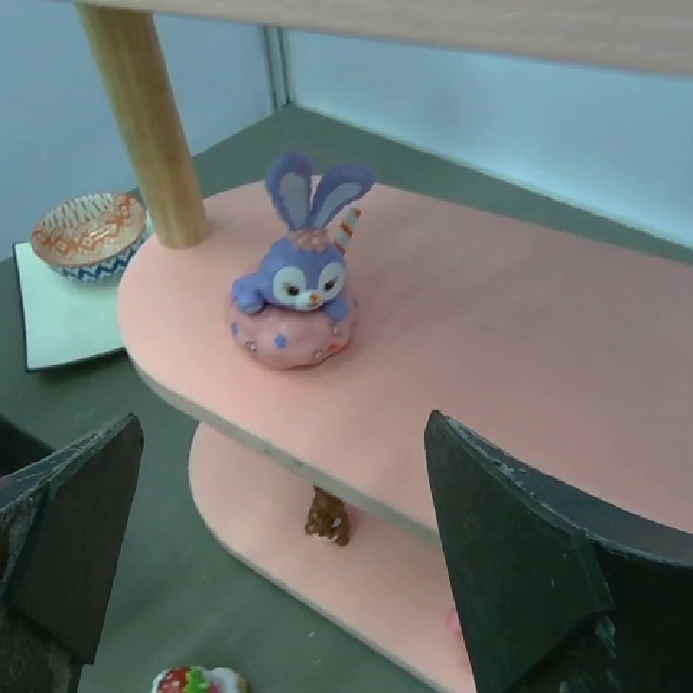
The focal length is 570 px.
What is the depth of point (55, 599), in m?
0.095
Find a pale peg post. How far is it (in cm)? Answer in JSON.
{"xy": [121, 35], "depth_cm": 23.1}
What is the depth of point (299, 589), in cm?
34.3
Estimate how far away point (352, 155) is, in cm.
73.8
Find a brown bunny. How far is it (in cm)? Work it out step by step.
Pixel: (328, 519)
Opposite edges: (308, 511), (349, 521)
Apparent size = sqrt((349 - 308)^2 + (521 - 511)^2) = 42 px
Physical size: about 2.6 cm
Distance = focal length * physical size / apparent size = 570 * 2.6 / 42 = 35.3 cm
